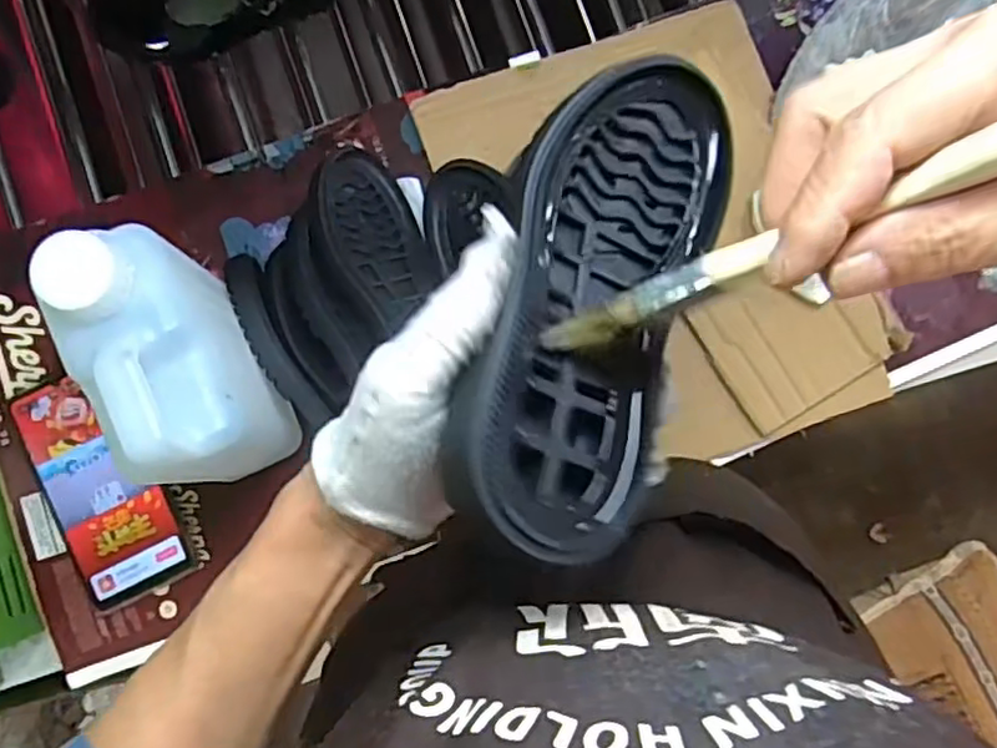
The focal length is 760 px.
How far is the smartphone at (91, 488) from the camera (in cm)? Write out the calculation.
Edge pixels: (50, 384), (144, 585)
Real size across the line of sight ≈ 15.6 cm
Size in the image = √((144 - 50)² + (585 - 384)²) = 222 px
Depth = focal length × real size / size in the image = 760 × 15.6 / 222 = 53.4 cm
